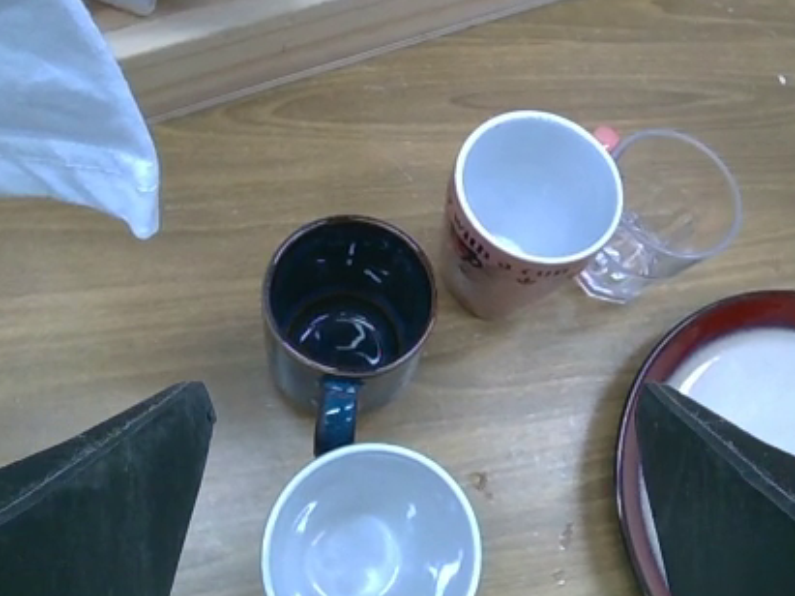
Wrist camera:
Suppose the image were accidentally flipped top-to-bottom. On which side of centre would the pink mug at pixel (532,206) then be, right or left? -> Right
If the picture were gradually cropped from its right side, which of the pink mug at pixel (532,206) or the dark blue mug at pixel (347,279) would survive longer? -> The dark blue mug
